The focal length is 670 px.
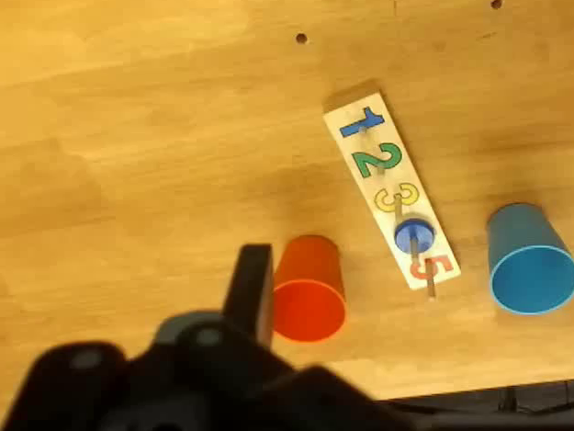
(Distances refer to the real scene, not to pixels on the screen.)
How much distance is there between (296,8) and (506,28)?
0.560ft

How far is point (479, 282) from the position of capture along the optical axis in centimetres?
67.3

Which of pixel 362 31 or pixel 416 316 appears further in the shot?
pixel 416 316

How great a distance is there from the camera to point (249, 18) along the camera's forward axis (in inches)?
21.63

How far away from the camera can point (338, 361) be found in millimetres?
754

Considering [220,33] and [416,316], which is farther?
[416,316]

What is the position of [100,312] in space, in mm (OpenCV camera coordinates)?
(-199, 105, 748)

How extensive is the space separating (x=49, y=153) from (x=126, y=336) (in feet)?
0.763

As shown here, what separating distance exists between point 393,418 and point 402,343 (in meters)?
0.663

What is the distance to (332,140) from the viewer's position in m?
0.601

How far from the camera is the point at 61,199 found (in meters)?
0.671

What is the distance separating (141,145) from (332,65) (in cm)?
19.2

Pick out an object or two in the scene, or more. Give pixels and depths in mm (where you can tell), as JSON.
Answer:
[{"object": "orange cup", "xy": [311, 289]}, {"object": "long pale wooden pegboard", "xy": [387, 184], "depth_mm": 606}, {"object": "blue cup", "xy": [531, 261]}]

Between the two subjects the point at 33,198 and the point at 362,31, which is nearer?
the point at 362,31

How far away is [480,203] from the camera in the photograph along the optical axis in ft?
2.036

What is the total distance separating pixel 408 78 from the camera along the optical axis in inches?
22.08

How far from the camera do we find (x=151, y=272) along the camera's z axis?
27.91 inches

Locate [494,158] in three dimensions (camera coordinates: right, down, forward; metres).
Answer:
(0.187, -0.051, 0.593)
